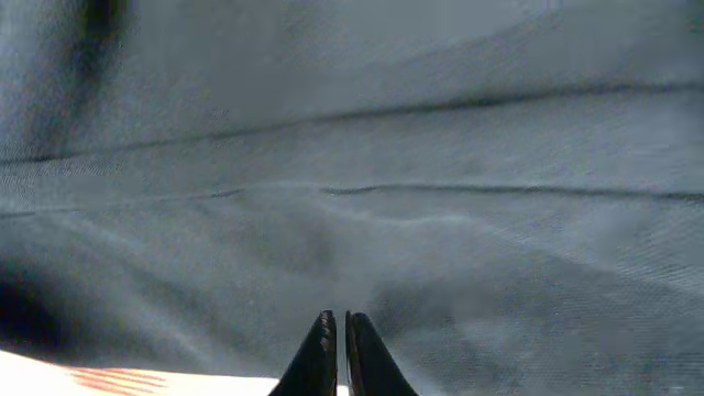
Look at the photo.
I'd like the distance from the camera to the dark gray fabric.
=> 8.5 centimeters
